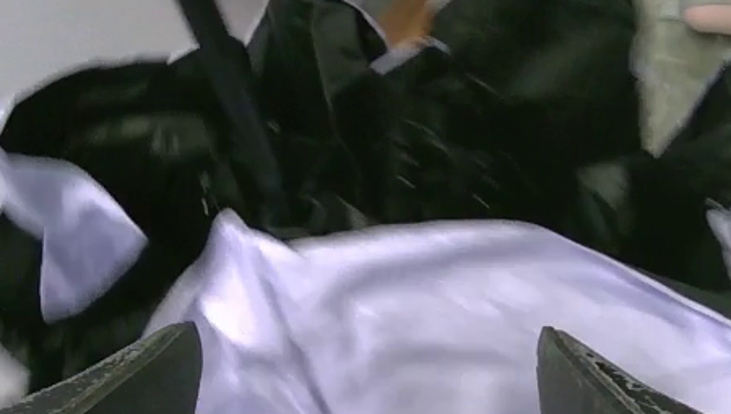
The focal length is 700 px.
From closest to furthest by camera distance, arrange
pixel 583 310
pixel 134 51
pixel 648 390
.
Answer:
1. pixel 648 390
2. pixel 583 310
3. pixel 134 51

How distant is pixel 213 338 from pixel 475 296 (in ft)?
0.273

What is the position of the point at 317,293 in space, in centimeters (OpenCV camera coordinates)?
(-1.4, 2.7, 21.5)

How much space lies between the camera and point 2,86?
1.815 feet

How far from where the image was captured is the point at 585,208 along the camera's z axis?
268 mm

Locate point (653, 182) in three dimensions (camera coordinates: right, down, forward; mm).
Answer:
(113, -9, 271)

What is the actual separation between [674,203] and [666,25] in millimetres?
431

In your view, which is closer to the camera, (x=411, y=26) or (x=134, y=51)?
(x=134, y=51)

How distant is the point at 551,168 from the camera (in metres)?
0.274

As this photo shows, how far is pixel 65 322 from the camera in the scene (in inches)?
10.54

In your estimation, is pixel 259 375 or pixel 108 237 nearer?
pixel 259 375

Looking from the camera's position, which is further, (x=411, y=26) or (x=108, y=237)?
(x=411, y=26)

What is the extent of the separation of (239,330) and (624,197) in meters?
0.153

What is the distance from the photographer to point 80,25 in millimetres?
593

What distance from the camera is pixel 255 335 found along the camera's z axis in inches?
8.60

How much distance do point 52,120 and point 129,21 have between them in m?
0.404

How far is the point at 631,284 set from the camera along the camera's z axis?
0.676 ft

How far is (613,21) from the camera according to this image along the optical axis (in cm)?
27.2

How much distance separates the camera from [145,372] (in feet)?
0.385

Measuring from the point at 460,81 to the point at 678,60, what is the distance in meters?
0.409

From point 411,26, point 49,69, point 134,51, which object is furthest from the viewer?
point 411,26

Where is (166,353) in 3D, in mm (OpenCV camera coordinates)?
(-36, 27, 127)

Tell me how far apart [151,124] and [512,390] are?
15.5 cm
